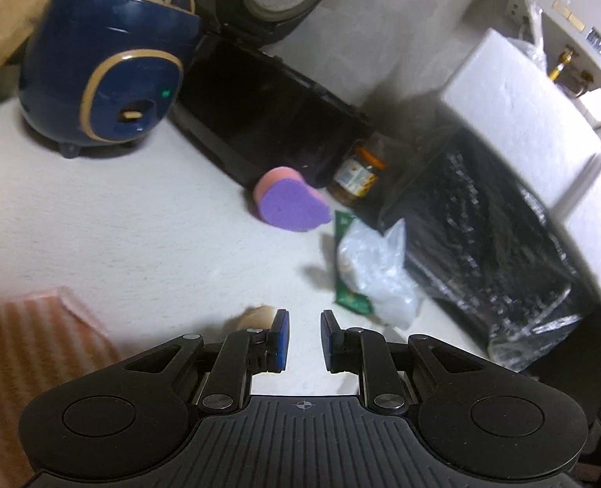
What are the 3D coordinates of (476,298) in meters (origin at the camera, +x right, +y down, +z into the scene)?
(0.323, 0.100, 0.454)

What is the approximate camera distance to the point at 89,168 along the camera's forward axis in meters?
0.250

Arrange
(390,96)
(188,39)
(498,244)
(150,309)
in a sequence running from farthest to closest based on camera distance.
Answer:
(390,96) > (498,244) > (188,39) > (150,309)

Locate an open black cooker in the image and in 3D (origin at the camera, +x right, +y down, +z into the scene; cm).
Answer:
(263, 119), at (-4.8, -16.2, 35.0)

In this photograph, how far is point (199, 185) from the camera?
353 millimetres

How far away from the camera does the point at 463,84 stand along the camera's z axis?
340 millimetres

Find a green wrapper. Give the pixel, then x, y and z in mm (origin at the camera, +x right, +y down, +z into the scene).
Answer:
[349,299], at (59, 67, 341)

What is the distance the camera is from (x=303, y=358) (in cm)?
25.2

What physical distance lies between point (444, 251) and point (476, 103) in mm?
260

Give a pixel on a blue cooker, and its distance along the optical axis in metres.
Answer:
[104,88], 0.188 metres

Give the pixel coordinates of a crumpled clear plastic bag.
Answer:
(376, 270)

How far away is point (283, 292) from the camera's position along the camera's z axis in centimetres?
30.2

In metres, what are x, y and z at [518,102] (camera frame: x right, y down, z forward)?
(0.333, -0.218, 0.309)

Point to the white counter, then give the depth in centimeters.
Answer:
(147, 231), 24.9 centimeters

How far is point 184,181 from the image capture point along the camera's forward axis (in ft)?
1.113

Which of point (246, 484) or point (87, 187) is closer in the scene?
point (246, 484)

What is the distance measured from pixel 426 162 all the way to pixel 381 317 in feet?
0.902

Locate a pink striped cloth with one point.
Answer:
(38, 340)

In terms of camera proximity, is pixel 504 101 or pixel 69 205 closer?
pixel 69 205

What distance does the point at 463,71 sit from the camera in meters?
0.334

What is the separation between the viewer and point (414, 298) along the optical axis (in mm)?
359

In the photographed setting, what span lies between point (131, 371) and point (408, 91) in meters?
0.694

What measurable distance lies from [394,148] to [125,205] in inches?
22.11
